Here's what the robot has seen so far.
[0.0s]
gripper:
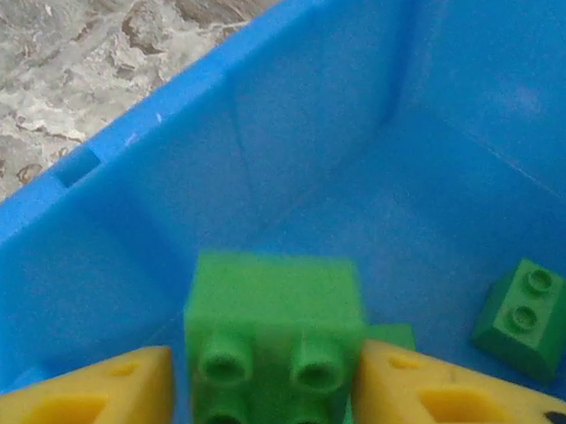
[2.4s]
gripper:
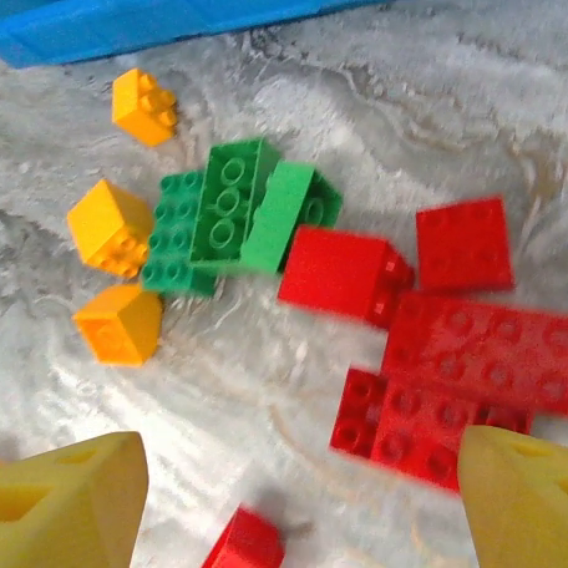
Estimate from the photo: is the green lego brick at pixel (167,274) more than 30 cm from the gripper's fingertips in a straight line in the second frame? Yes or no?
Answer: no
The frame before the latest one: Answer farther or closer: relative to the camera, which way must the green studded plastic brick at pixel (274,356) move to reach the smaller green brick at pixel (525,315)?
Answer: farther
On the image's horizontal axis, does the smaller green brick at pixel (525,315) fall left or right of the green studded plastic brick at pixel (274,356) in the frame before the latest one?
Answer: right
